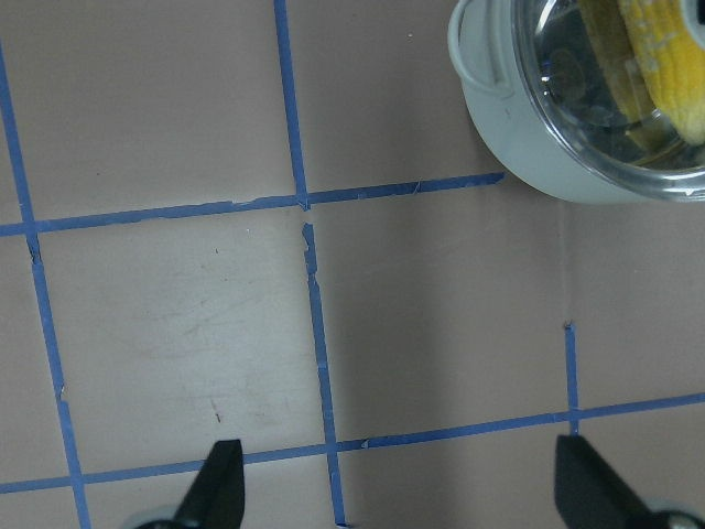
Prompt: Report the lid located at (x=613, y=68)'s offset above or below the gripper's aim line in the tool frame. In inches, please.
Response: up 7.4

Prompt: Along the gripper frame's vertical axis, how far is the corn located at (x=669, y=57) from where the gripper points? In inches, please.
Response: up 7.3

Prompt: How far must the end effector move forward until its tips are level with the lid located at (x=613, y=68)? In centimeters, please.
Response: 28.1

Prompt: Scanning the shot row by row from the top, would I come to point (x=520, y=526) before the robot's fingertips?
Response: no

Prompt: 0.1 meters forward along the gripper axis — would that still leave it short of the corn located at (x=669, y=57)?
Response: yes

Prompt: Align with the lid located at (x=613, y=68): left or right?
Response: right

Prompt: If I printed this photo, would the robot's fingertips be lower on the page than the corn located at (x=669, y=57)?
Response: yes

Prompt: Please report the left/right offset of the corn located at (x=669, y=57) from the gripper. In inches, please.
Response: right 8.5

